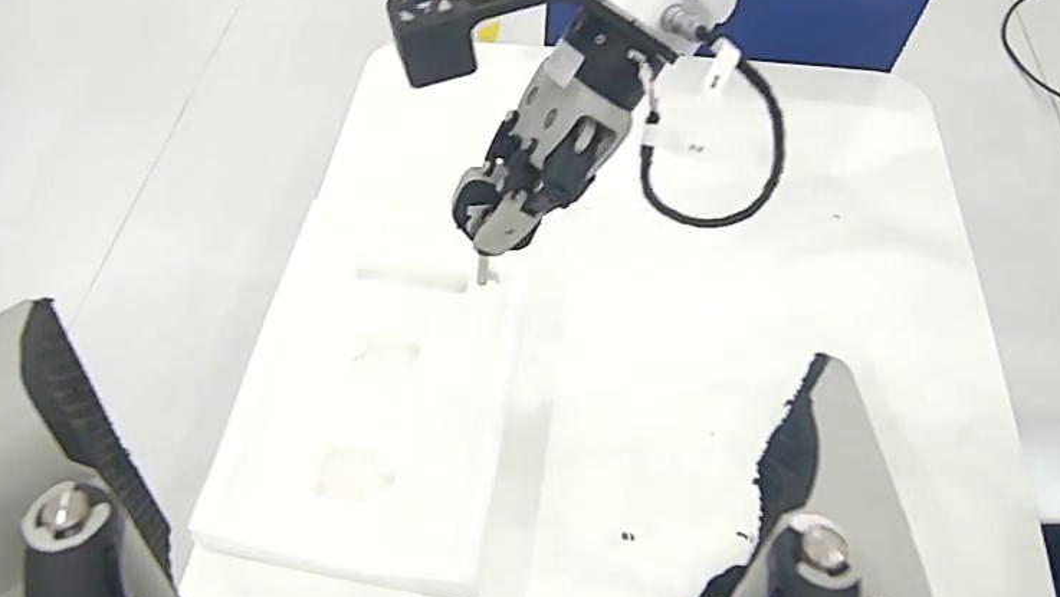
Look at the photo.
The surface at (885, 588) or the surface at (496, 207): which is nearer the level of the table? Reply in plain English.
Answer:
The surface at (496, 207) is lower.
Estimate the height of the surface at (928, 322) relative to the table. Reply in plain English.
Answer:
It's 0.0 in up.
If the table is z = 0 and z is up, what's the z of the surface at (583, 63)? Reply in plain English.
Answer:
It's 10.2 in up.
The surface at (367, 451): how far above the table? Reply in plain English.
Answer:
It's 1.0 in up.
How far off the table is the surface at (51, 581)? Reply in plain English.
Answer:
Its height is 16.5 in.
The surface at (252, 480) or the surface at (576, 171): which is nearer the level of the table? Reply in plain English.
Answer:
It's the surface at (252, 480).
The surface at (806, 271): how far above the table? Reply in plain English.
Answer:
It's 0.0 in up.
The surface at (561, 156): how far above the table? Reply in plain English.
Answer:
Its height is 8.7 in.
